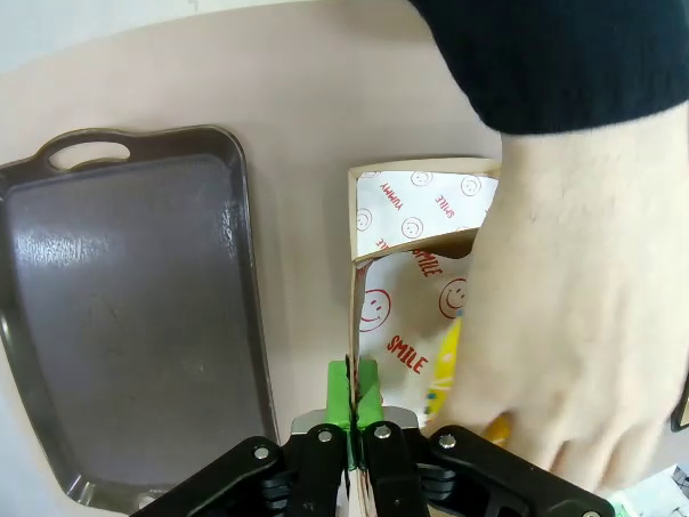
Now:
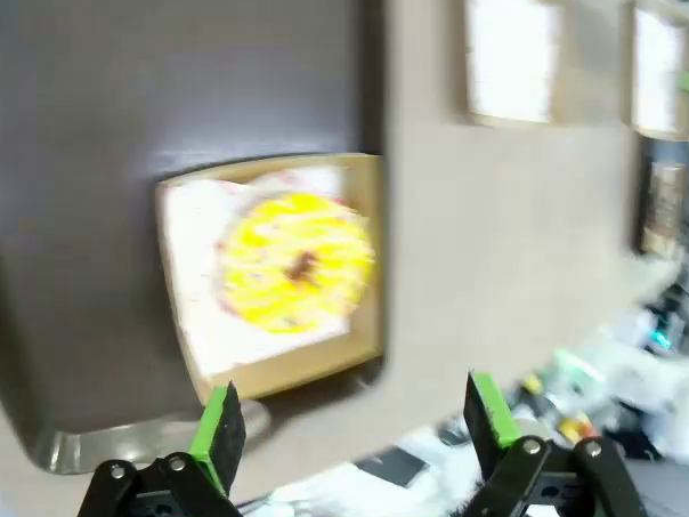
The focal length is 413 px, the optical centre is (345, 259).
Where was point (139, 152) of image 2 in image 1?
[106, 353]
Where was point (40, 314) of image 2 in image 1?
[67, 423]
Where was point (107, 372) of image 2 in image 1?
[106, 462]
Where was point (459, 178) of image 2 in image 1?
hidden
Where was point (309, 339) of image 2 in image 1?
hidden
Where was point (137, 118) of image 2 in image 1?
[102, 332]
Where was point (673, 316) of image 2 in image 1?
out of view
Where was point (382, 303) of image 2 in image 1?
hidden
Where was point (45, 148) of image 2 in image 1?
[57, 340]
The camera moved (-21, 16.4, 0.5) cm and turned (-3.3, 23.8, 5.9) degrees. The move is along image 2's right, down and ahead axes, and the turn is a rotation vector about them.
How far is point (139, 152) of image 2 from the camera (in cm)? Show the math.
In image 1: (106, 353)
Lens distortion: too large to triangulate
Estimated depth ≈ 22.0 cm
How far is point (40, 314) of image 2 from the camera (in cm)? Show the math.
In image 1: (67, 423)
Lens distortion: too large to triangulate
Estimated depth ≈ 21.1 cm
